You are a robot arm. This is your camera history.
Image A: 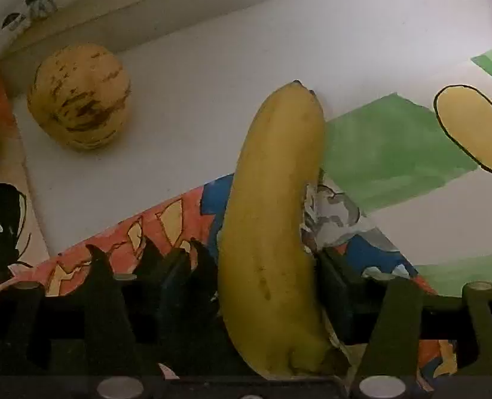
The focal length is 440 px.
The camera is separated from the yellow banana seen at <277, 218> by 15 centimeters.
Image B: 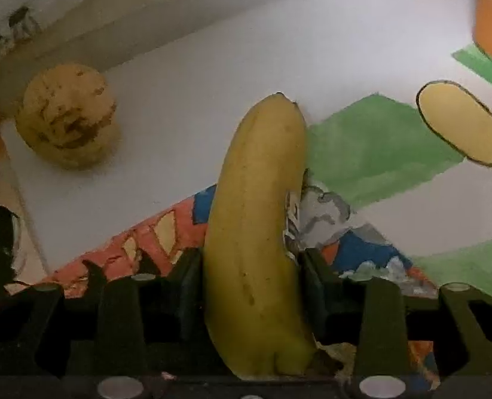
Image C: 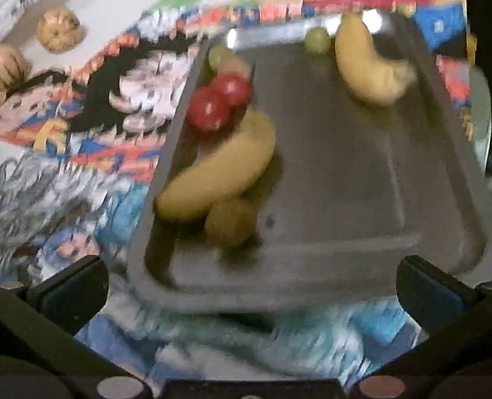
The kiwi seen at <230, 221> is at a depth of 24 centimeters.
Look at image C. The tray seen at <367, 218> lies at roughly 25 centimeters from the camera.
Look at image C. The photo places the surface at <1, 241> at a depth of 28 centimeters.
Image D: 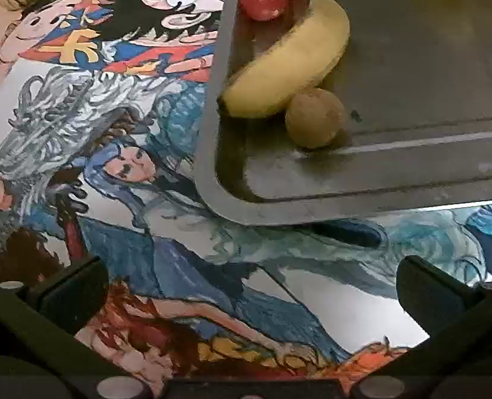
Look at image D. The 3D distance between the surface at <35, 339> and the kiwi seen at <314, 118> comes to 16 centimeters.
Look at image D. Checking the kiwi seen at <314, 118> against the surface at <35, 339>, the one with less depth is the surface at <35, 339>.
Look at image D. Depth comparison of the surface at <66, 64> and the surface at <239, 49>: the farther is the surface at <66, 64>.
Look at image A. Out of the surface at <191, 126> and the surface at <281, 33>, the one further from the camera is the surface at <281, 33>.
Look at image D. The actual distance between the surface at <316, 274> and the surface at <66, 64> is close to 23 centimeters.
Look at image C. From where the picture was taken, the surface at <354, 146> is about 29 centimeters away.
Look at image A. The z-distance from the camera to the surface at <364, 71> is 24 centimeters.
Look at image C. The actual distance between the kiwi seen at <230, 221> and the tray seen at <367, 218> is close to 8 centimeters.
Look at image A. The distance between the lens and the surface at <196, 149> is 22 centimeters.
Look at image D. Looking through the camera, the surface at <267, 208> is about 19 centimeters away.
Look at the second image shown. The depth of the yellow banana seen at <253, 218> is 14 centimeters.
